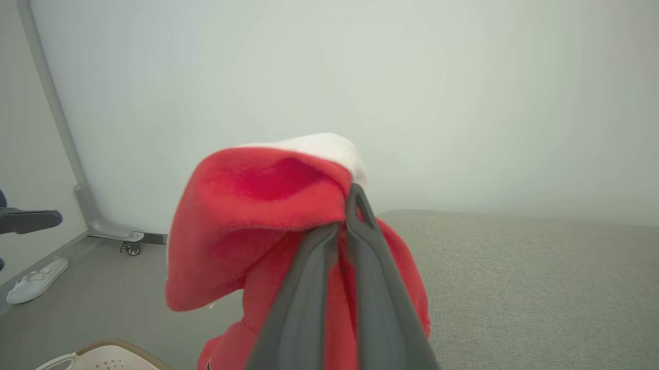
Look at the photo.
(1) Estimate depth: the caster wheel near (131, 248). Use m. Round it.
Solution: Close to 0.87 metres.
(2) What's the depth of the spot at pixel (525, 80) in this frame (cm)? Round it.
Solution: 59 centimetres, roughly.
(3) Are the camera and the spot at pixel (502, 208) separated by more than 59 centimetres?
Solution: yes
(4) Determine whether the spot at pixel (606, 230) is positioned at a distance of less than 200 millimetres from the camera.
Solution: no
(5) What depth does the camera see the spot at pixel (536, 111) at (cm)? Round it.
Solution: The spot at pixel (536, 111) sits about 62 centimetres away.
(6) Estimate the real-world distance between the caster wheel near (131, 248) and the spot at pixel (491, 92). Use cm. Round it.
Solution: The distance is about 121 centimetres.
